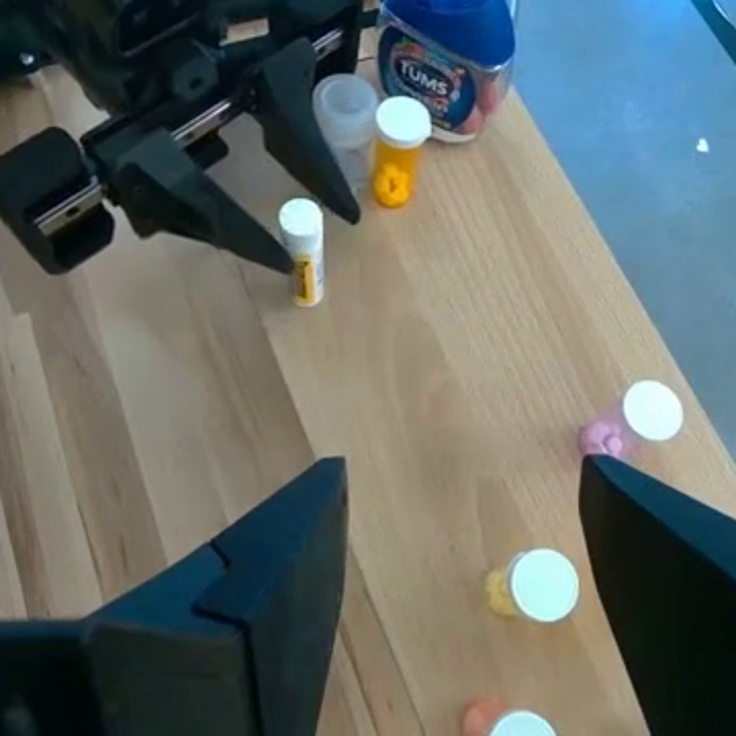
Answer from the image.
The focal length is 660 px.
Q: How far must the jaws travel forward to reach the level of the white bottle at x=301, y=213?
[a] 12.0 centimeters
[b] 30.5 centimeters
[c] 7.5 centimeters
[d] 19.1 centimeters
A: d
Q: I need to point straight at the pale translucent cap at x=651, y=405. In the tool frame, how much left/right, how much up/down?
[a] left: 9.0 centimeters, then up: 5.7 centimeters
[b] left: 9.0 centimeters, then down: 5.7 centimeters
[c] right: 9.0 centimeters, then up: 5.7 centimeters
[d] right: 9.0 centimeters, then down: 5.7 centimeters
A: d
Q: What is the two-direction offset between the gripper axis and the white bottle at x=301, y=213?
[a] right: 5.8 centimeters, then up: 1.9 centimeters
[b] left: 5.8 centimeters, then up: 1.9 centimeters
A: b
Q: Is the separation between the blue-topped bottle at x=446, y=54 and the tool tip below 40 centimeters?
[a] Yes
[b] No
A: a
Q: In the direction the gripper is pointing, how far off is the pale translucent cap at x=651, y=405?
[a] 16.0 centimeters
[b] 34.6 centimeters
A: a
